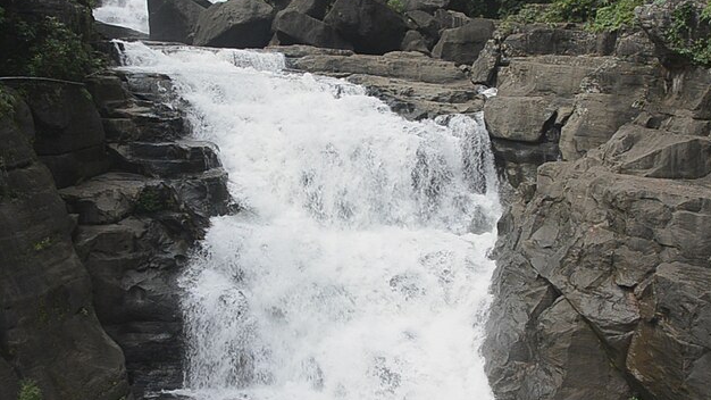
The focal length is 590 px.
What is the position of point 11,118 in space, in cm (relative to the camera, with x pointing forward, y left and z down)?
(905, 530, -125)

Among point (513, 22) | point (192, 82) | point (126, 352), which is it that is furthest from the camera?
point (513, 22)

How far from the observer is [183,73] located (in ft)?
53.8

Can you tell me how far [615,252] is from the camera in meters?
9.58

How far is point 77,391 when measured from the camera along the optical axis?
8782 millimetres

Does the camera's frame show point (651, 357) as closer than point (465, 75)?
Yes

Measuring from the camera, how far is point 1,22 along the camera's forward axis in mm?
9802

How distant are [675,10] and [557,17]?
974 centimetres

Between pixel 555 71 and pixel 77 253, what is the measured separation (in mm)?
12103

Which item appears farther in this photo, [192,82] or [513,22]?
[513,22]

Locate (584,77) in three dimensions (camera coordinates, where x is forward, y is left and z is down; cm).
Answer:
(1502, -574, -306)

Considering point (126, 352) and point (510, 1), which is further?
point (510, 1)

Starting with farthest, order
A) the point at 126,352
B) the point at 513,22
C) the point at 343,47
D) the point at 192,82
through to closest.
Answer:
the point at 343,47 > the point at 513,22 > the point at 192,82 > the point at 126,352

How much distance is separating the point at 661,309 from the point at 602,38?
9.37 m

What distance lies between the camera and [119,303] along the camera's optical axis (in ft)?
34.6

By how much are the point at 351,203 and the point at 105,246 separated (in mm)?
5994

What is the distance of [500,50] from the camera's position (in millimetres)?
18611

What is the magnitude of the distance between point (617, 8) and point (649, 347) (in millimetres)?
10550

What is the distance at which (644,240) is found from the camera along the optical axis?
929 centimetres

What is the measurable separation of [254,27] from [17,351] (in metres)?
19.3

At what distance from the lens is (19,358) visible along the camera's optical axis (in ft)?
27.1

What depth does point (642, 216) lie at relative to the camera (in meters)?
9.38

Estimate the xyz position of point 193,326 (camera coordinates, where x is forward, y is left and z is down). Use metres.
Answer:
(10.86, 2.99, 2.34)
